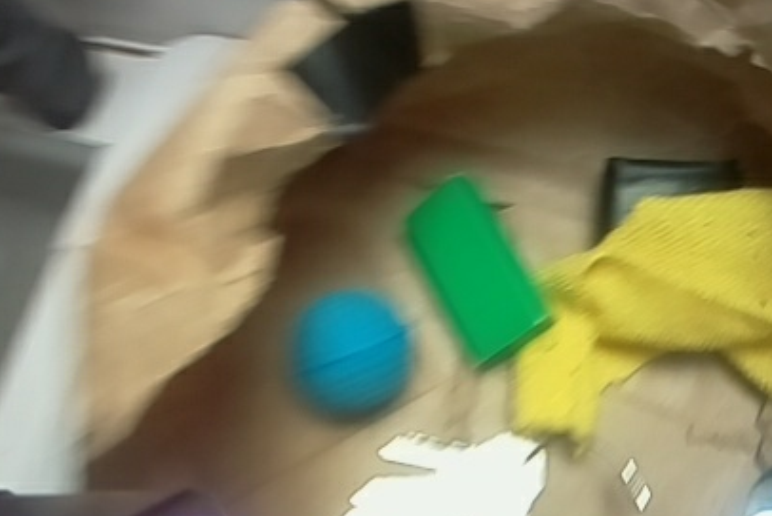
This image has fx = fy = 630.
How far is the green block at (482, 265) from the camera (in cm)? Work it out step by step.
True span ≈ 3.0 cm
Edge pixels: (435, 292), (512, 249)
Apparent span = √((512 − 435)² + (292 − 249)²) = 88 px
Distance from the camera = focal length × true span ÷ apparent span = 630 × 3.0 ÷ 88 = 21.5 cm
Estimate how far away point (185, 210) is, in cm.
13.6
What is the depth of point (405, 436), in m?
0.218
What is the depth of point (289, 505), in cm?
21.4
